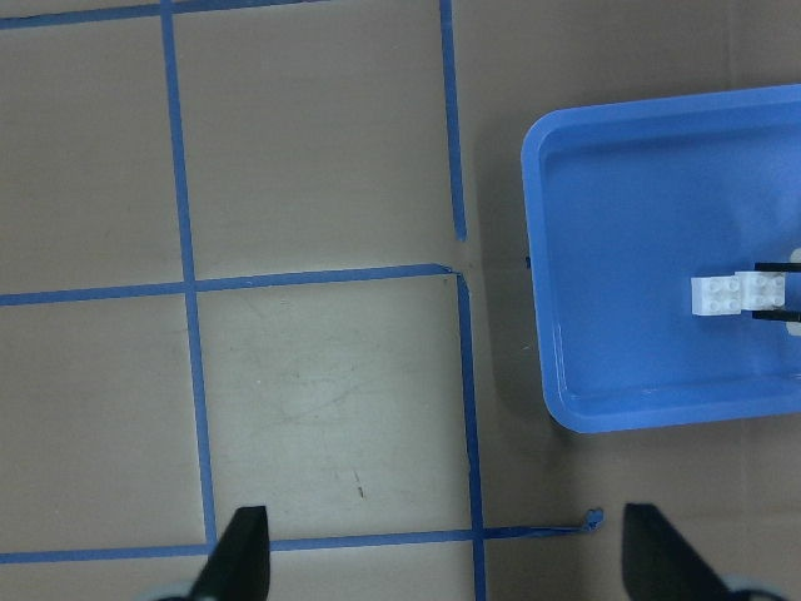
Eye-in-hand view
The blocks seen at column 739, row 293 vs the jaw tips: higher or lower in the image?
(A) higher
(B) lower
A
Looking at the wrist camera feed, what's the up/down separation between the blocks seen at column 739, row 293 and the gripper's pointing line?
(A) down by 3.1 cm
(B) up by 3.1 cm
B
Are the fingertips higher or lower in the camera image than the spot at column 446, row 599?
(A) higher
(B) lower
A
